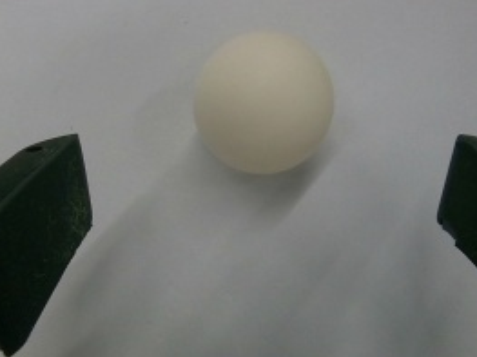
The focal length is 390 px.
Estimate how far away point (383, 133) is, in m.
0.14
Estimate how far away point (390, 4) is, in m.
0.16
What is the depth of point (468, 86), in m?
0.14
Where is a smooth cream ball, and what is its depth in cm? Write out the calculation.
Position in the image: (263, 86)
Opposite edges: (263, 33), (263, 173)
Size in the image = 173 - 33 = 140 px
True size ~ 3.6 cm
Depth = focal length * true size / size in the image = 390 * 3.6 / 140 = 10.0 cm
